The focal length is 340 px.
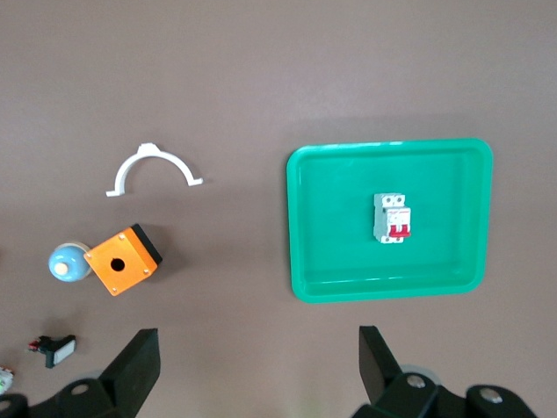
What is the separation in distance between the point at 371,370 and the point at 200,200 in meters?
0.467

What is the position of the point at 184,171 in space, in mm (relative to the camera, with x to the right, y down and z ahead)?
(-147, -58, 533)

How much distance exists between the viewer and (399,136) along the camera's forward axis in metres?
0.550

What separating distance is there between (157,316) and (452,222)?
0.537 metres

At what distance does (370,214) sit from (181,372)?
0.445m

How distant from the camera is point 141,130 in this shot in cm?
53.4

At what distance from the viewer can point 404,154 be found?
553 mm

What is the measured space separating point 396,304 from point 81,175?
57.9cm

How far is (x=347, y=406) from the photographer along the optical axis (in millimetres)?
647

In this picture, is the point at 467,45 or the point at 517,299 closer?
the point at 467,45

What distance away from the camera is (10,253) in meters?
0.565

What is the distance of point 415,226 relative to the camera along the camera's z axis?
1.897 feet

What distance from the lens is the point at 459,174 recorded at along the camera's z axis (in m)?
0.563

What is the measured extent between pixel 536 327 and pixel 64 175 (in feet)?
2.870

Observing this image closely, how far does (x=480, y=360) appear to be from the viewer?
637 mm

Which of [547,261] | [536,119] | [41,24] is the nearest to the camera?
[41,24]

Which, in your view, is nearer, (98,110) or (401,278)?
(98,110)

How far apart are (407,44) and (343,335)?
50.1 centimetres

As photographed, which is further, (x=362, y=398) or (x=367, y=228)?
(x=362, y=398)

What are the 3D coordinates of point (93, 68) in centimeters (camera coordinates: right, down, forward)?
(-28.0, -21.2, 51.3)

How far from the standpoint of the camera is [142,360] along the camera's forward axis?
0.431 feet

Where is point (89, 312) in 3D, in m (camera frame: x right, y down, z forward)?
(-0.330, 0.180, 0.591)

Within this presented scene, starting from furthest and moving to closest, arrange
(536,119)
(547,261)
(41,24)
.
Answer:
(547,261) > (536,119) > (41,24)
